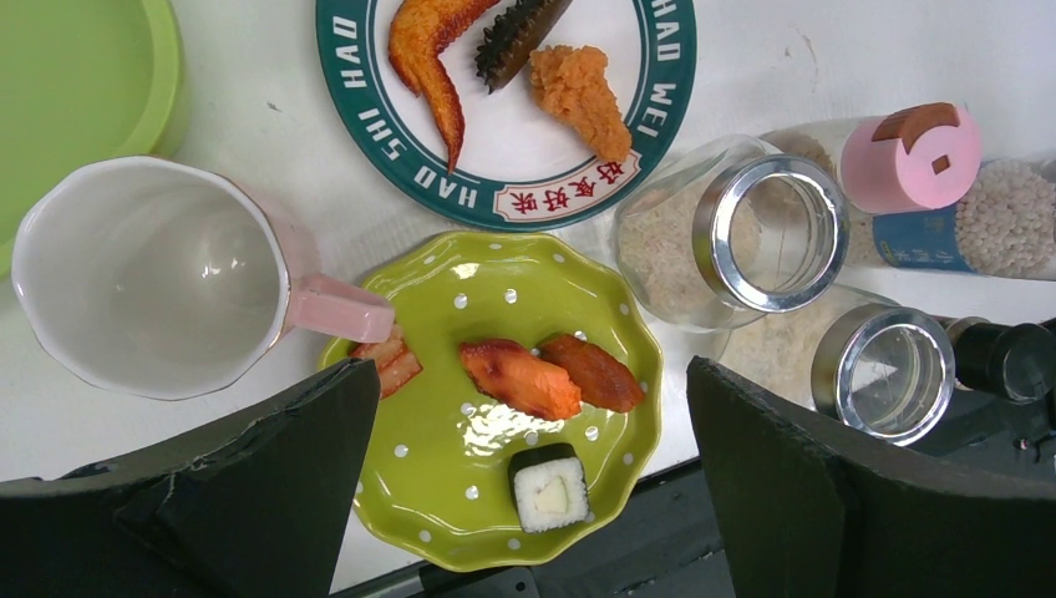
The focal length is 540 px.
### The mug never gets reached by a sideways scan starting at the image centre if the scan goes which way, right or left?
right

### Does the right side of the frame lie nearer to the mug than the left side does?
no

